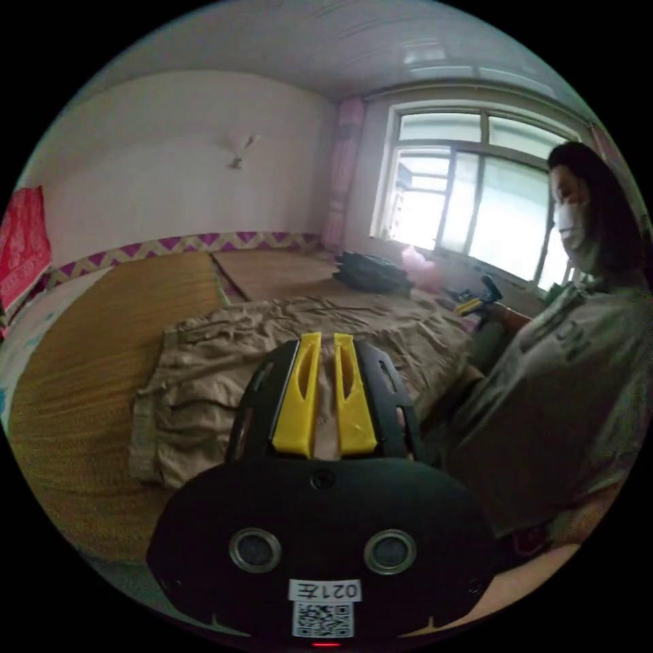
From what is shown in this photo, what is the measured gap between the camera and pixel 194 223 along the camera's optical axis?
142.7cm

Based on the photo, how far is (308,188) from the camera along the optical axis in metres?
1.957

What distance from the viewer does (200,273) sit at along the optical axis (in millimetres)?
928

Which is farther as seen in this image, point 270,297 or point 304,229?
point 304,229

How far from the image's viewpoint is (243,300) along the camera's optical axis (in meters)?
0.735

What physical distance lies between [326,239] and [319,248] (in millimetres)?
203

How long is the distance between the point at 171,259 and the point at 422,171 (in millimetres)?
2628

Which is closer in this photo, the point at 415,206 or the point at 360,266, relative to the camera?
the point at 360,266

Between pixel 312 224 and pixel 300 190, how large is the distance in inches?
19.02

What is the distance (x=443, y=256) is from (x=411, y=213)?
2.275 ft

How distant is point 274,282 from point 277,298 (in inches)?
8.52

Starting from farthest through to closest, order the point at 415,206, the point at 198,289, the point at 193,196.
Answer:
1. the point at 415,206
2. the point at 193,196
3. the point at 198,289

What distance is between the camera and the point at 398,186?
1.702 metres

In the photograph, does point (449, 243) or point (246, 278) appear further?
point (449, 243)

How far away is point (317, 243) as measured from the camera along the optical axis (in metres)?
2.438

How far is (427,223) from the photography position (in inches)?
67.72

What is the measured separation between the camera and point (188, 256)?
1.288 m

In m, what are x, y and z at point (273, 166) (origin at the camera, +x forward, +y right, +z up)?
(1.580, -0.633, 1.842)

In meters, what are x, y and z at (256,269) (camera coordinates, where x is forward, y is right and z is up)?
(1.169, -0.491, 0.423)

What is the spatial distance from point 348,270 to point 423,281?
0.684m

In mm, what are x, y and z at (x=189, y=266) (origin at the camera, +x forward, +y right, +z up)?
(1033, -952, 444)

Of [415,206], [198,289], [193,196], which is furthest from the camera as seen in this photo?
[415,206]

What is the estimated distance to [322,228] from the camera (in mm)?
2379
